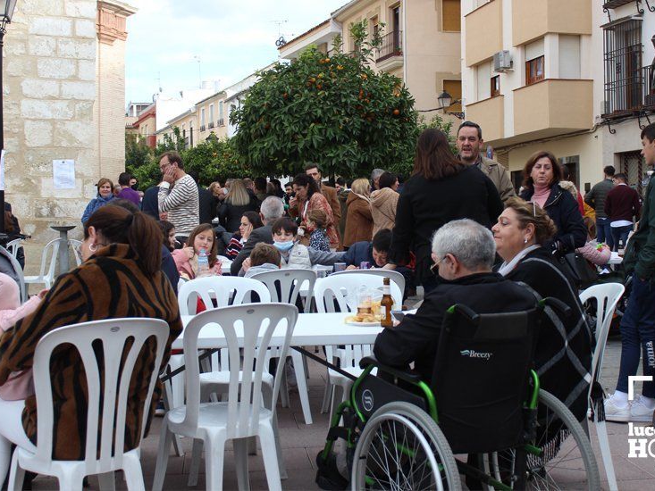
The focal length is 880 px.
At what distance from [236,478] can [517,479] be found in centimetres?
159

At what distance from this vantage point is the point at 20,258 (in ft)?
35.5

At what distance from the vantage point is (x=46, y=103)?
1123 cm

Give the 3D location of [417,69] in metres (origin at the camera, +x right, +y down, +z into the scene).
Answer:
(3.22, -6.30, 31.28)

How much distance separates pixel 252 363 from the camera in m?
3.79

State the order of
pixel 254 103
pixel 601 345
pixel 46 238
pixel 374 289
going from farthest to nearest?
pixel 254 103 → pixel 46 238 → pixel 374 289 → pixel 601 345

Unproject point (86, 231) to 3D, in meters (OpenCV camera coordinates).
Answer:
(-1.06, -0.06, 3.85)

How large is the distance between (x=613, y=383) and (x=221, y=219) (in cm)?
652

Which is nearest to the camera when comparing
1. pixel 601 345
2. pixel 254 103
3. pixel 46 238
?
pixel 601 345

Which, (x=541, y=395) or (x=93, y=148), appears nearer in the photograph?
(x=541, y=395)

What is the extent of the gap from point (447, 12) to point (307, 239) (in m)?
24.8

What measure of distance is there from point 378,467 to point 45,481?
6.11 feet

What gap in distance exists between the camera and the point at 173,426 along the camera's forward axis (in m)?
3.83

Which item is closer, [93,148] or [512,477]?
[512,477]

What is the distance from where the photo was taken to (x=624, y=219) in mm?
14874

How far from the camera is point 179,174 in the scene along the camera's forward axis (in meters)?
8.97

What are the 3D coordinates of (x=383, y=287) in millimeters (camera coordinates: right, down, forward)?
(304, 225, 4739)

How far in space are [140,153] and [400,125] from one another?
42.6 m

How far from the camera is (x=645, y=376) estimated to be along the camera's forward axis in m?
5.44

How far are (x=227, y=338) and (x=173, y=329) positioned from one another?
226 millimetres

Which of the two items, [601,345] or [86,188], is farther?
[86,188]

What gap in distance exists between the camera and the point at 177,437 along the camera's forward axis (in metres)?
4.99

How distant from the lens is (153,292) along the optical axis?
3542mm
